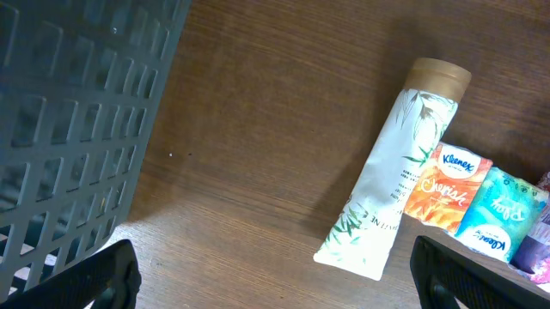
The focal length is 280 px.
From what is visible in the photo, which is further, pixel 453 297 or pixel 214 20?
pixel 214 20

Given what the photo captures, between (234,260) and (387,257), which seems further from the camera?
(234,260)

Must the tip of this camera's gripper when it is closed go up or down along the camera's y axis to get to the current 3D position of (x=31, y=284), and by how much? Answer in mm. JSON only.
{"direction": "down", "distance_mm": 52}

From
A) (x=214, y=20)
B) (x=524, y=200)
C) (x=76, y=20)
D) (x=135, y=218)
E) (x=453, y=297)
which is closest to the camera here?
(x=453, y=297)

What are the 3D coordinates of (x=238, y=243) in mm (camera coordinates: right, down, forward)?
(-41, 98, 308)

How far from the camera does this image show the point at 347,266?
0.890ft

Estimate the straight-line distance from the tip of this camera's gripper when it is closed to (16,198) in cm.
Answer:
14.8

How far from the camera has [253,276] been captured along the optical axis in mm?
309

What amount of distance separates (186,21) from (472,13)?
286mm

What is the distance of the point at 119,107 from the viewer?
0.216 meters

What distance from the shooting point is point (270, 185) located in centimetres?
30.0

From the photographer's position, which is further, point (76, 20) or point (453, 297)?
point (76, 20)

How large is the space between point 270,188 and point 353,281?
134 millimetres

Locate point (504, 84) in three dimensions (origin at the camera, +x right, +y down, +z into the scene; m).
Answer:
(0.222, -0.069, 0.268)

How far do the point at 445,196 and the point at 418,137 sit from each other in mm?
68

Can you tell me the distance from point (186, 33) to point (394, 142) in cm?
23.8

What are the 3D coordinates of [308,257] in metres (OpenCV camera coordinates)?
(0.036, 0.111, 0.301)

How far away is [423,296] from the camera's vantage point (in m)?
0.088

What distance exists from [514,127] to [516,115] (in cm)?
1.2

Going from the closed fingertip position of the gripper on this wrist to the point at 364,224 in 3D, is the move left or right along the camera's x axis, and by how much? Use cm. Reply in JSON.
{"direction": "right", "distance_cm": 8.2}

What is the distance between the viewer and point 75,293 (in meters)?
0.068

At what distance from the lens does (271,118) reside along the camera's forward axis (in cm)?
29.5

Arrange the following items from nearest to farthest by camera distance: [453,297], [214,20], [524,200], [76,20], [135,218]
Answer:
[453,297] → [76,20] → [524,200] → [214,20] → [135,218]

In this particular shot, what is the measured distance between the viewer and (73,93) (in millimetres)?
161

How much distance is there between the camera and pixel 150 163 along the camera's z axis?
31.2 cm

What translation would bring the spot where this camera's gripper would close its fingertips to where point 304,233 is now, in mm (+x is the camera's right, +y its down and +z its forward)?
(32, 51, 204)

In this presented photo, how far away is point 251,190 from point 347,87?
147mm
